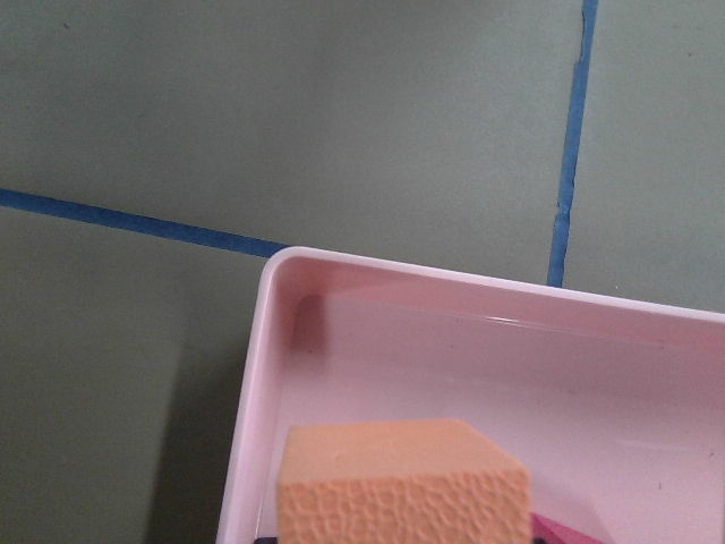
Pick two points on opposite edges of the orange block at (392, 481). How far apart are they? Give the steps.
Actual size ~ 6.1 cm
Opposite edges: (278, 481), (529, 481)
Size in the image = 529 - 278 = 251 px
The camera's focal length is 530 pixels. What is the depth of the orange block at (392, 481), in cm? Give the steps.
Distance from the camera = focal length * actual size / size in the image = 530 * 6.1 / 251 = 12.9 cm
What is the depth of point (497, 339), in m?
0.322
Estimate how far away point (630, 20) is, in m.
0.356
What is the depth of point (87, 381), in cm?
29.9
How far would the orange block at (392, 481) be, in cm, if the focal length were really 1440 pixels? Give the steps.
Distance from the camera = focal length * actual size / size in the image = 1440 * 6.1 / 251 = 35.0 cm
